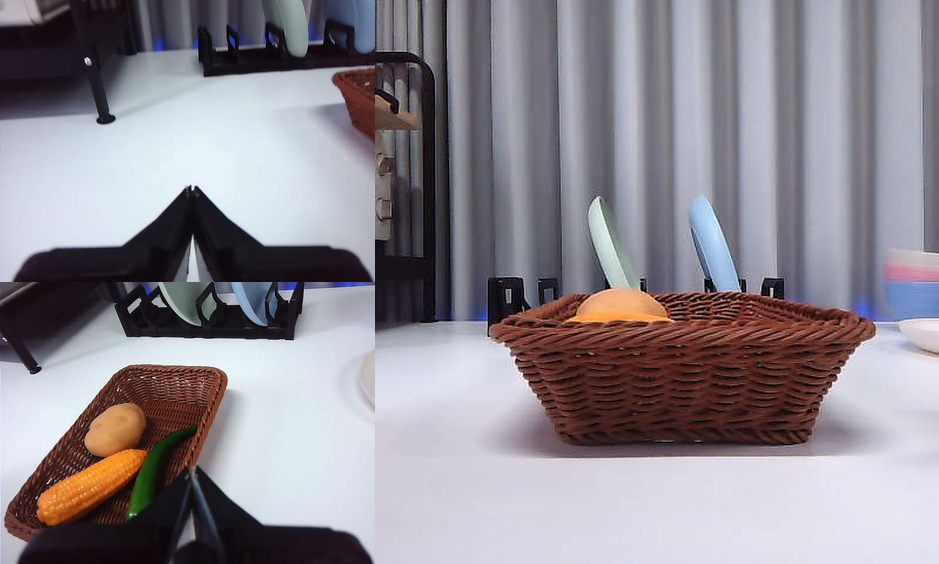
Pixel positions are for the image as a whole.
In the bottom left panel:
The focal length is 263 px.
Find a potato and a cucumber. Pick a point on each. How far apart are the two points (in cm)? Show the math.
Potato: at (115, 429), depth ≈ 34.9 cm
Cucumber: at (154, 468), depth ≈ 31.7 cm
Gap across the image ≈ 7.2 cm
Depth gap = 34.9 - 31.7 = 3.2 cm
Total distance = sqrt(gap across the image^2 + depth gap^2) = sqrt(7.2^2 + 3.2^2) = 7.9 cm
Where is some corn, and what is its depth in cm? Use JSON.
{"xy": [88, 486], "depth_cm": 30.7}
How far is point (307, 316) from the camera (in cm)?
57.2
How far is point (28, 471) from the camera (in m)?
0.422
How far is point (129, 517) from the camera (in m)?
0.261
